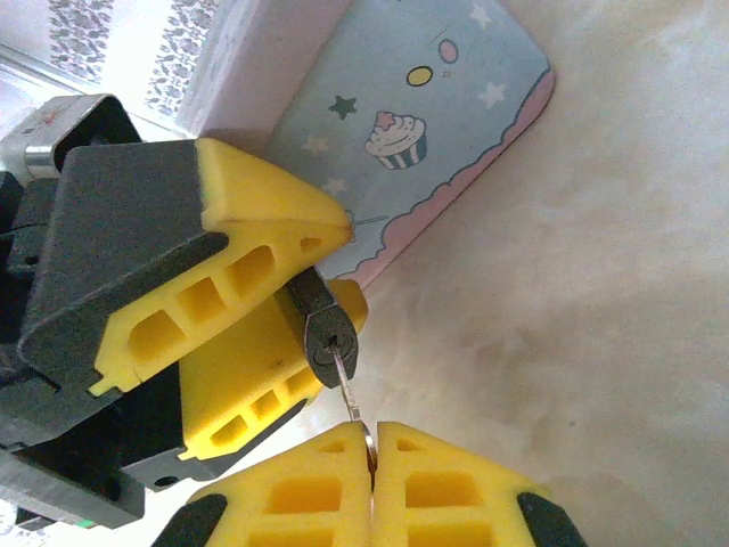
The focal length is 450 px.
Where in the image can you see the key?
[345, 393]

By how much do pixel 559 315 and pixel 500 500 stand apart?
0.162ft

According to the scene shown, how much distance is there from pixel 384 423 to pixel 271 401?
0.144 feet

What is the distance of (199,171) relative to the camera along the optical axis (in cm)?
9.4

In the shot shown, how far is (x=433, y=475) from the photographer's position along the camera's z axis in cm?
7.1

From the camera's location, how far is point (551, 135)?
0.378 ft

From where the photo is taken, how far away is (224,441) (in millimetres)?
116

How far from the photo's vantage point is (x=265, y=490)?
67mm

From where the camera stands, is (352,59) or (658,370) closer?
(658,370)

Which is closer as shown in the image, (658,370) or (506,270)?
(658,370)

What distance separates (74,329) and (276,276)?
0.04m

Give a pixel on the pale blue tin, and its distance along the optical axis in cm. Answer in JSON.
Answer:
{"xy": [433, 127], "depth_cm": 11.9}

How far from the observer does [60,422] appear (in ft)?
0.28

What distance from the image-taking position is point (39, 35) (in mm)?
635

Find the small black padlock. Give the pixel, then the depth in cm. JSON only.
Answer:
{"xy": [326, 331], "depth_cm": 10.9}

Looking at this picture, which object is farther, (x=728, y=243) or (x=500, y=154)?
(x=500, y=154)

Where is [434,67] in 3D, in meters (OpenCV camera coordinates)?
(0.017, -0.051, 0.108)

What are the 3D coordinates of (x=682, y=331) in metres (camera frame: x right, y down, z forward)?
(0.055, 0.009, 0.077)

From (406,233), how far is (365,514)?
10.0 centimetres

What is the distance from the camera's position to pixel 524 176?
119mm
